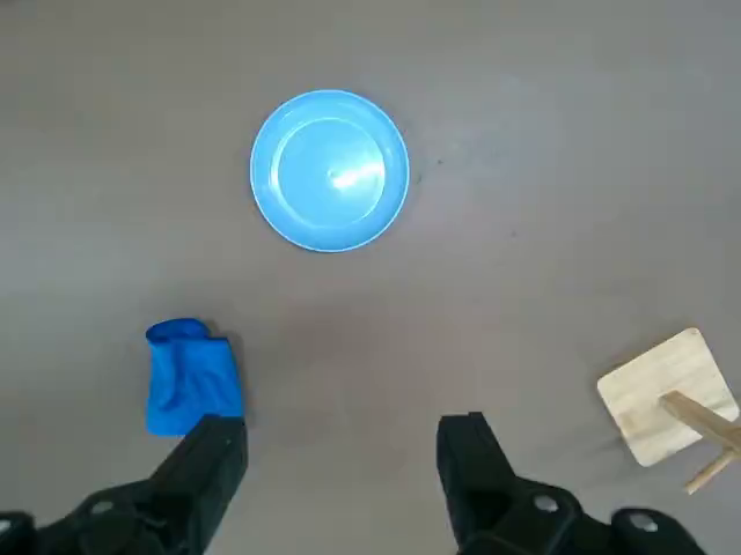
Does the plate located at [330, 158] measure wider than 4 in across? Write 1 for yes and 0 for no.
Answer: 1
